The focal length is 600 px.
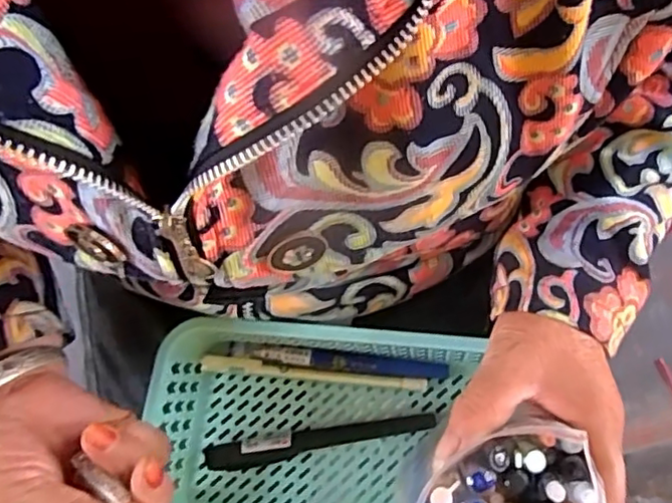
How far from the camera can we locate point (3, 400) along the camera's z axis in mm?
324

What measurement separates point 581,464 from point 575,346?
0.05 meters

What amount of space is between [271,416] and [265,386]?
19mm

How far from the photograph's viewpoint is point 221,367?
416mm

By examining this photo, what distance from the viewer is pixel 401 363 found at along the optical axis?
1.305 feet

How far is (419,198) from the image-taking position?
236 millimetres

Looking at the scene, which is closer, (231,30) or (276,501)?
(231,30)

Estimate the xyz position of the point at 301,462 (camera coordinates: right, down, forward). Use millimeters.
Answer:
(-18, 130, 406)

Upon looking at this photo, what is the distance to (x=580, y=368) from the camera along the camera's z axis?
0.893 ft

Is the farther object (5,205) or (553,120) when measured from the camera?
(5,205)

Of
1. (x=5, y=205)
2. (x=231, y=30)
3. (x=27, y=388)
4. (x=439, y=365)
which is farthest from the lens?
(x=439, y=365)

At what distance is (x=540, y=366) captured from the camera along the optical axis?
273mm

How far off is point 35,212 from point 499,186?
18.3 centimetres

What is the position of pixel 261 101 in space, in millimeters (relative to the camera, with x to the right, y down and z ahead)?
(-19, -39, 157)

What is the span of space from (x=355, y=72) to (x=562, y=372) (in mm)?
185

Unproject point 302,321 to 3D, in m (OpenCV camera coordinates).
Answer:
(-0.017, 0.040, 0.372)

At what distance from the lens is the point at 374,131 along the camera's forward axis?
0.698 ft

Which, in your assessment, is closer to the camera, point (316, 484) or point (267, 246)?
point (267, 246)

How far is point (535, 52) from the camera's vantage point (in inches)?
7.96

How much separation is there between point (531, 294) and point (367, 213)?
107 mm

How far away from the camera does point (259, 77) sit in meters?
0.15

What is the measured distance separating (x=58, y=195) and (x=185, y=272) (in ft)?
0.17

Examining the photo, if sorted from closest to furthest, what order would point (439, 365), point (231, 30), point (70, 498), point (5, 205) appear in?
1. point (231, 30)
2. point (5, 205)
3. point (70, 498)
4. point (439, 365)
